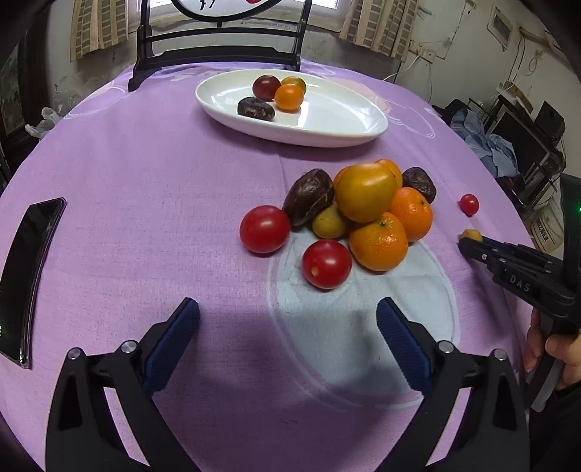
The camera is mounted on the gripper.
[INFO] yellow-orange tomato in frame: Yep.
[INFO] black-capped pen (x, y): No black-capped pen visible.
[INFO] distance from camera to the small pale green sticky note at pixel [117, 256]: Not found.
